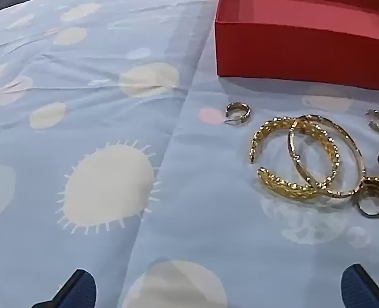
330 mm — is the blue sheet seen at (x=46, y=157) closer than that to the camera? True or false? True
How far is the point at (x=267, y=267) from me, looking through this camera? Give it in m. 0.136 m
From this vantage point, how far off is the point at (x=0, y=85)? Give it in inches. 11.2 in
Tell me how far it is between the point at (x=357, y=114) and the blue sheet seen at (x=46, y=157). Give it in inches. 9.1 in
